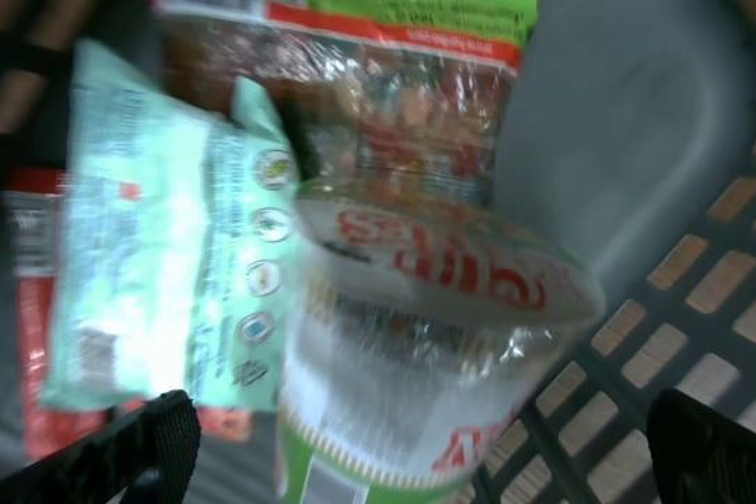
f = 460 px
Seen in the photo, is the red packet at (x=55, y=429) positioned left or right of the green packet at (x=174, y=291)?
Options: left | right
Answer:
left
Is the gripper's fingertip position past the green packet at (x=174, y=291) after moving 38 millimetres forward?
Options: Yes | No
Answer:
No
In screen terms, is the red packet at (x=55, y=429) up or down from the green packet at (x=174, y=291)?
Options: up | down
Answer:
down
